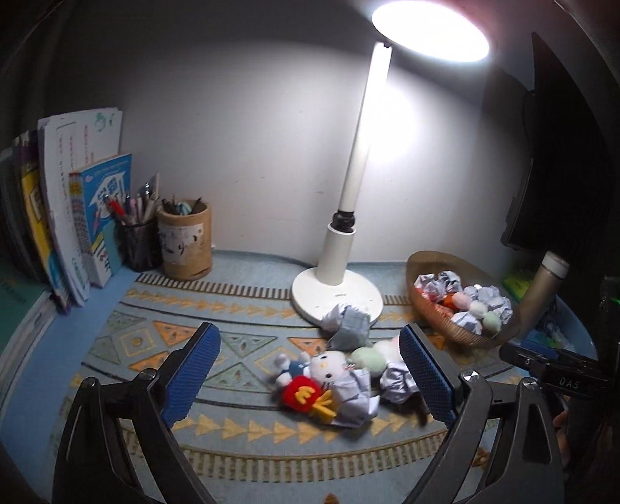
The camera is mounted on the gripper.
Prompt: The point at x=405, y=345 vs the point at x=345, y=66, which is nearer the lens?
A. the point at x=345, y=66 B. the point at x=405, y=345
Response: B

Prompt: The point at x=376, y=81 vs the point at x=353, y=126, which is nearer the lens?
A. the point at x=376, y=81 B. the point at x=353, y=126
Response: A

Prompt: The point at x=217, y=240 vs the point at x=340, y=76, which is nearer the lens?
A. the point at x=217, y=240 B. the point at x=340, y=76
Response: B

Prompt: Looking at this photo, what's the depth of the point at x=400, y=137?
A. 355.0 cm B. 78.3 cm C. 166.7 cm D. 36.8 cm
Response: D

